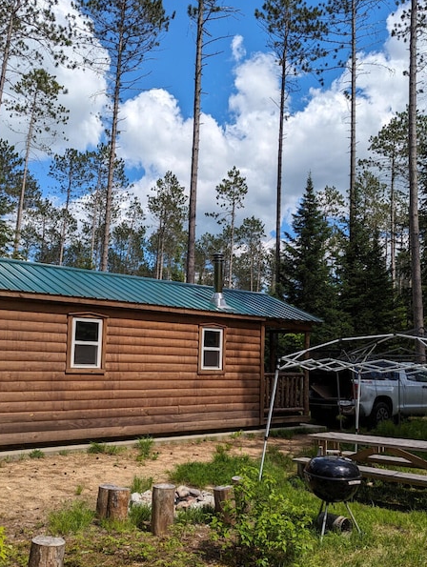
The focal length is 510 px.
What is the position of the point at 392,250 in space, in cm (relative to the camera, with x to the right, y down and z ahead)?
(1307, -241, 3775)

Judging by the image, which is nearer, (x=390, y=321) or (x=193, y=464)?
(x=193, y=464)

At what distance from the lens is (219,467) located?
8113 mm

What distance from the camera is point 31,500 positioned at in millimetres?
6247

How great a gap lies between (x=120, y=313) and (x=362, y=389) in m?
6.25

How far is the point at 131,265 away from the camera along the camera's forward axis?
61936 millimetres

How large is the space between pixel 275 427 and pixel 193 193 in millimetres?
9287

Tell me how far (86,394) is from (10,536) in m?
5.41

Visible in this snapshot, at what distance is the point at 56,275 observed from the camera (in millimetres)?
10822

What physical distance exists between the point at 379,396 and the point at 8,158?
28.5 m

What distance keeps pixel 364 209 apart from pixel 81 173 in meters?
22.5

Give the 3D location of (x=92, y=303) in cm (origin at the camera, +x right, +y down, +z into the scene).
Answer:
(-246, 41, 1034)

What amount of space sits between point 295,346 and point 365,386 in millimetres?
7772

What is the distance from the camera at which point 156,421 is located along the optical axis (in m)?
11.3

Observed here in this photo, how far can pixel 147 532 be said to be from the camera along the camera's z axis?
513cm

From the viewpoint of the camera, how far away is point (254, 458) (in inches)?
369

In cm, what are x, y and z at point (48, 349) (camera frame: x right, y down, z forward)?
(-322, 128, 982)

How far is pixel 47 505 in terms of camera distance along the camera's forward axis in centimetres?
603

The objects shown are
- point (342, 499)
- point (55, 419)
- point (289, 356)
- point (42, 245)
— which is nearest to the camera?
point (342, 499)

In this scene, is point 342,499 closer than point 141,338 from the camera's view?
Yes

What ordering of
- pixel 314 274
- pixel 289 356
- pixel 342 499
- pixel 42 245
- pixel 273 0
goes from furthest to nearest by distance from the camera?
pixel 42 245
pixel 273 0
pixel 314 274
pixel 289 356
pixel 342 499

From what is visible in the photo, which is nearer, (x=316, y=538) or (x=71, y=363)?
(x=316, y=538)

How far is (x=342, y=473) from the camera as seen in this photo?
15.7 feet
